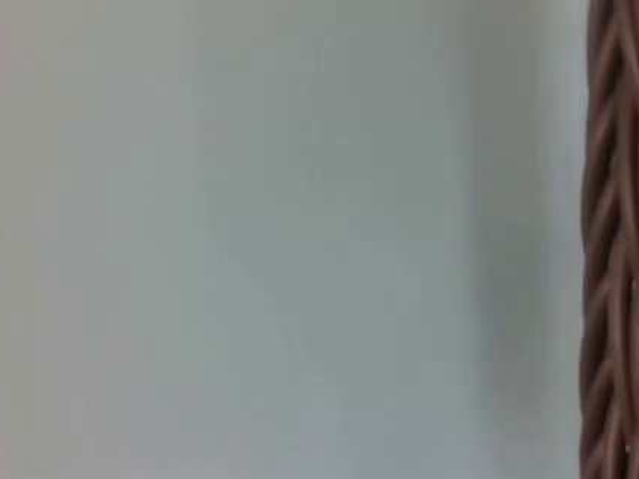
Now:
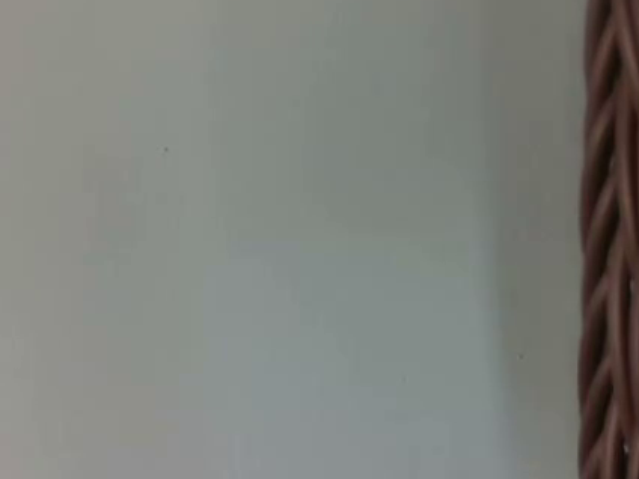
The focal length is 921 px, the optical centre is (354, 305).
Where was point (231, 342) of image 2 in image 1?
[183, 409]
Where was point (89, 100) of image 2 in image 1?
[42, 191]
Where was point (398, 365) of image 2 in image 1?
[344, 422]
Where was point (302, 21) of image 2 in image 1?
[243, 110]
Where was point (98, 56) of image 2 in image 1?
[50, 150]
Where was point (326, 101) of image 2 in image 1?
[268, 182]
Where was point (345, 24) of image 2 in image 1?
[285, 110]
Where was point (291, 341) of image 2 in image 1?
[241, 405]
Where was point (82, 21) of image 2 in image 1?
[34, 119]
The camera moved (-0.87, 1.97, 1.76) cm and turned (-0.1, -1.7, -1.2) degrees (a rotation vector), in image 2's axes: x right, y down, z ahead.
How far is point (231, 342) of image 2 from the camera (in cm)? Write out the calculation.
In image 1: (183, 409)
Lens distortion: small
Corrected for the turn = (183, 409) rotated by (0.1, 1.7, 1.2) degrees = (209, 404)
Shift in y = 404 - 342 = 62 px
Pixels from centre = 404 - 305 = 99 px
Depth = (focal length * move down - pixels from centre * move ahead) / shift = (921 * 1.97 - 99 * 1.76) / 62 = (1814.37 - 174.24) / 62 = 1640.13 / 62 = 26.5 cm
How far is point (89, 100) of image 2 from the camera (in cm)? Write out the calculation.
In image 1: (42, 191)
Lens distortion: small
Corrected for the turn = (42, 191) rotated by (0.1, 1.7, 1.2) degrees = (75, 184)
Shift in y = 184 - 100 = 84 px
Pixels from centre = 184 - 305 = -121 px
Depth = (focal length * move down - pixels from centre * move ahead) / shift = (921 * 1.97 - (-121) * 1.76) / 84 = (1814.37 - (-212.96)) / 84 = 2027.33 / 84 = 24.1 cm
